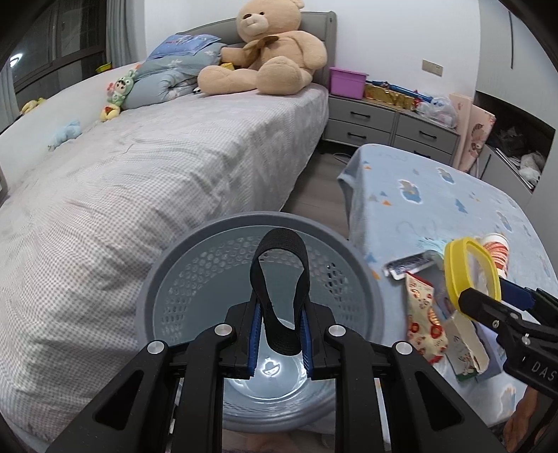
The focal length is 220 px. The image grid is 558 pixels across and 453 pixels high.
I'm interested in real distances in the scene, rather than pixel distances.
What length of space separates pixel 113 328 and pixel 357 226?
1.395 ft

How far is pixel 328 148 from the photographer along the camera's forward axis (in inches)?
59.52

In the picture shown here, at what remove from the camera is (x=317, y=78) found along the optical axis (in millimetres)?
1193

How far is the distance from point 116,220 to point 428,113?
1.636 m

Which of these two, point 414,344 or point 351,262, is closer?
point 414,344

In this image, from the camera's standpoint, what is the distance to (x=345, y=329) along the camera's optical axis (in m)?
0.075

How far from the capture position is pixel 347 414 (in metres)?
0.038

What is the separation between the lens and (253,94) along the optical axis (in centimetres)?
88.5

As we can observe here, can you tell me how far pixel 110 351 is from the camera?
0.188 metres

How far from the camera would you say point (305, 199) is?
42.51 inches

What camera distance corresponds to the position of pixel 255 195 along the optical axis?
0.562 metres

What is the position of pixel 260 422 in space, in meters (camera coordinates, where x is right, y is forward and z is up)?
(-0.014, 0.114, -0.146)

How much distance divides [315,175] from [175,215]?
1.053m

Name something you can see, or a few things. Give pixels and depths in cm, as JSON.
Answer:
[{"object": "patterned packet", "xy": [425, 323], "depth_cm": 17.0}, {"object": "grey perforated basket", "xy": [363, 277], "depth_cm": 22.3}, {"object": "bed", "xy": [136, 182], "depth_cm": 29.7}]

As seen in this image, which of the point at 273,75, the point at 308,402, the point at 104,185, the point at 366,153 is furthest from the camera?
the point at 273,75

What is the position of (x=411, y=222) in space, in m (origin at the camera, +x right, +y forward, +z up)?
(0.226, 0.325, 0.010)

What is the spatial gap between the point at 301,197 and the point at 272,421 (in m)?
1.024

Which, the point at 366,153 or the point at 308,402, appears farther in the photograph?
the point at 366,153
